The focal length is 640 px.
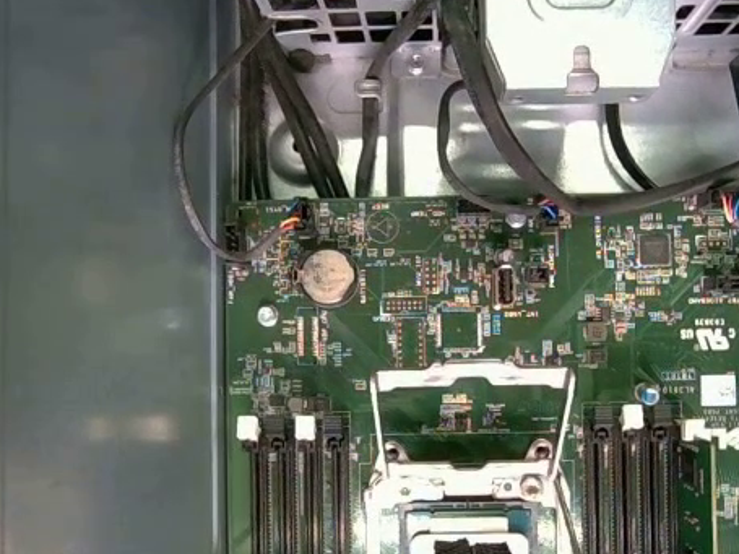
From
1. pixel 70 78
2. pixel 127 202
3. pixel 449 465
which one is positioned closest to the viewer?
pixel 70 78

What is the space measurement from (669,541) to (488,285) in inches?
4.54

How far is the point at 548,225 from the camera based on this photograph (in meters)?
0.235

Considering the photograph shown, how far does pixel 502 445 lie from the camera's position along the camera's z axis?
0.233 meters

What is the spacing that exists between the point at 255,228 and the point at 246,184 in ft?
0.078

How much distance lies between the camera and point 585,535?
0.739 ft

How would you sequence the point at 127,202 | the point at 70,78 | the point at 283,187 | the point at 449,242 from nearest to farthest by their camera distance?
the point at 70,78 < the point at 127,202 < the point at 449,242 < the point at 283,187

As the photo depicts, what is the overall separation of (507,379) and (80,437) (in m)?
0.144

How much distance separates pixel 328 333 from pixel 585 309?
0.318ft

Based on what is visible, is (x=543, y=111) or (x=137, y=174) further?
(x=543, y=111)

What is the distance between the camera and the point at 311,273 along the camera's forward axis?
24.2 centimetres

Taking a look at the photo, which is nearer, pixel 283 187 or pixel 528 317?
pixel 528 317

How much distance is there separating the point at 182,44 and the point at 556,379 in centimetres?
17.4

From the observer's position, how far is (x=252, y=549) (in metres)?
0.236

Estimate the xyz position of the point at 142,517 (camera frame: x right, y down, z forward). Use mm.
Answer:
(-64, 68, 182)

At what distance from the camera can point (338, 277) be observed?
0.240 metres

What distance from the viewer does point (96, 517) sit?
0.520 ft

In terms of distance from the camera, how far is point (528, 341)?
23.6cm

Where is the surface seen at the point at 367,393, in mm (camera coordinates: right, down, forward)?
(0, 44, 241)

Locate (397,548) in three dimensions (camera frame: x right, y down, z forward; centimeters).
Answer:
(1.0, 10.1, 23.3)

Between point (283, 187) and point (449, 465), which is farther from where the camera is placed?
point (283, 187)

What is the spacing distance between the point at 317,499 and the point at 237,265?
3.64 inches

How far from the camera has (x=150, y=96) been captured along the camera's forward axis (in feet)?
0.651
